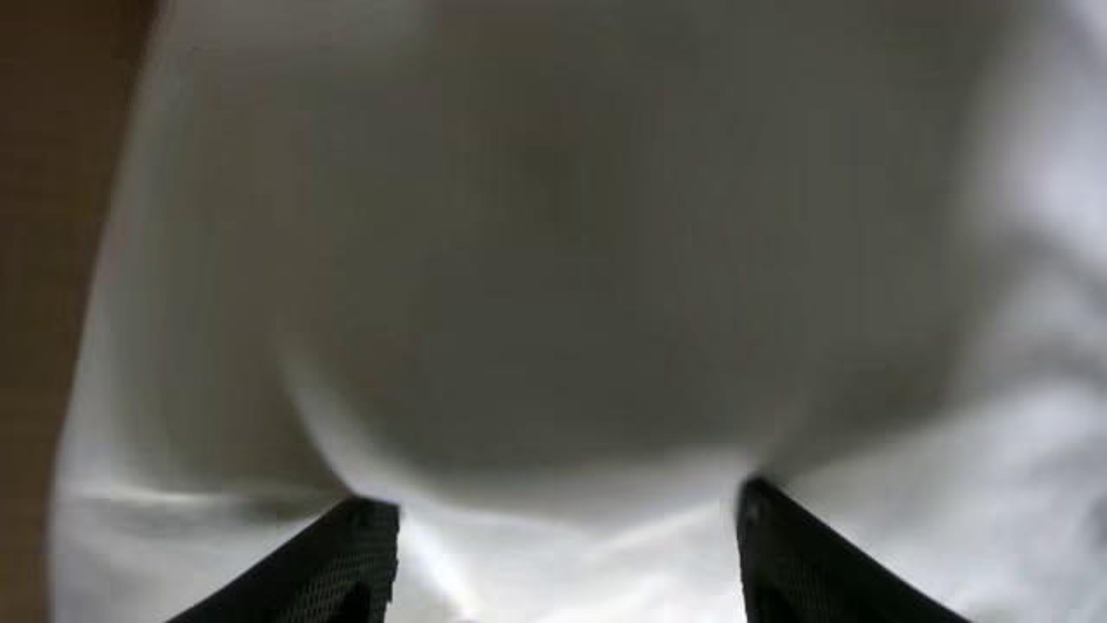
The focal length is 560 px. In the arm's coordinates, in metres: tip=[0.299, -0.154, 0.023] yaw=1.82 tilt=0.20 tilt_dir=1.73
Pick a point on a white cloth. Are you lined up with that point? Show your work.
White cloth: pixel (559, 258)
Going straight down, the gripper lands at: (540, 458)
Gap right in the image ≈ 0.005 m
Gap up in the image ≈ 0.037 m
Image right, in the arm's axes = (cos(yaw), sin(yaw)) = (cos(1.82), sin(1.82)) = (-0.247, 0.969)
Image up, in the arm's axes = (-sin(yaw), cos(yaw)) = (-0.969, -0.247)
Move = gap right * image right + gap up * image up = 0.005 * (-0.247, 0.969) + 0.037 * (-0.969, -0.247) = (-0.037, -0.004) m
New position = tip + move = (0.299, -0.154) + (-0.037, -0.004) = (0.262, -0.158) m
Distance to move = sqrt((-0.037)^2 + (-0.004)^2) = 0.037 m
Lined up (within 0.02 m)? 0.037 >= 0.02, so no
